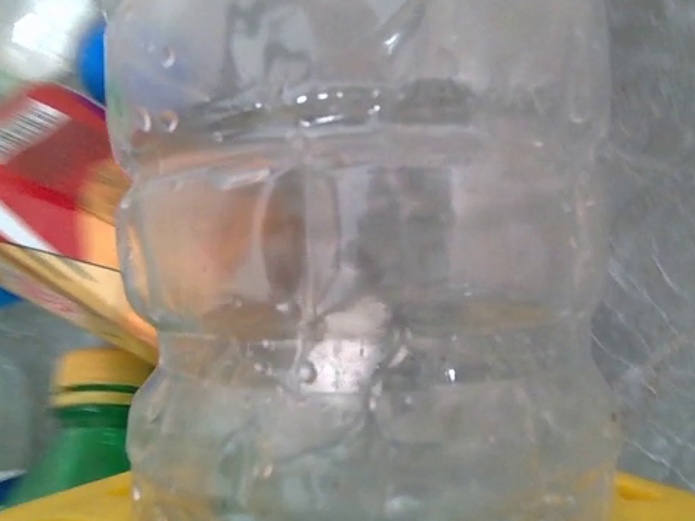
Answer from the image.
| point [105, 152] camera distance | 16.3 cm |
| Euclidean point [86, 108]–point [678, 421] | 18.8 cm |
| farther from camera (point [678, 421] vs point [5, 25]) | point [5, 25] |
| point [86, 108] camera depth | 17.3 cm |
| distant one of point [686, 505], point [641, 425] | point [641, 425] |
| straight-line distance point [105, 152] to point [5, 25] | 7.5 cm |
| sensor-to-point [663, 363] distance | 14.6 cm |
